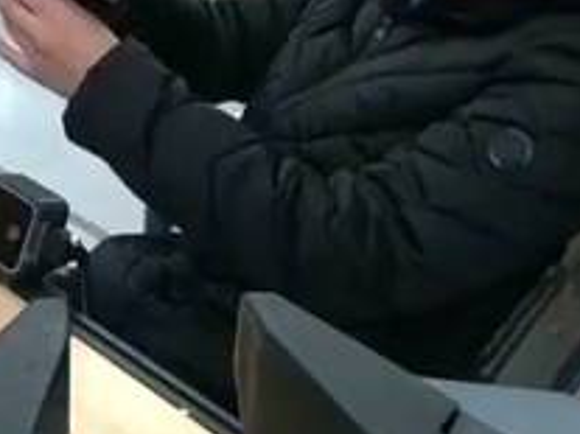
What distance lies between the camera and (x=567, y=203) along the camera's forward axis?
61.1 centimetres

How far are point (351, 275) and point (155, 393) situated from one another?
179mm

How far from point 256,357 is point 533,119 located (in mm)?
529

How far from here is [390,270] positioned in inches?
23.40

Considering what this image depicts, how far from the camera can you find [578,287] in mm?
729

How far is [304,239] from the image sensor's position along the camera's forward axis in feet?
1.927

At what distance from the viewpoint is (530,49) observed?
615 millimetres

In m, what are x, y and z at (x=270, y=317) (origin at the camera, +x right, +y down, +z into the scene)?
(-0.003, 0.011, 0.100)

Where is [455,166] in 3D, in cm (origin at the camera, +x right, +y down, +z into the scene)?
(9.7, -3.2, 59.5)

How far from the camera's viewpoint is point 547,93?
1.989ft

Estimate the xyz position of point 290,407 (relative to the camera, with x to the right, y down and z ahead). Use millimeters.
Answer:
(0, 18, 88)

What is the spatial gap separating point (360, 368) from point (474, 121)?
0.531 metres

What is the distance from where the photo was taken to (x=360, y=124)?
0.639 m

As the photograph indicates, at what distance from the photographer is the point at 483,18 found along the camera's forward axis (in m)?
0.653

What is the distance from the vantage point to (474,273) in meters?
0.607

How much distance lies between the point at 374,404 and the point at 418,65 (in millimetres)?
573
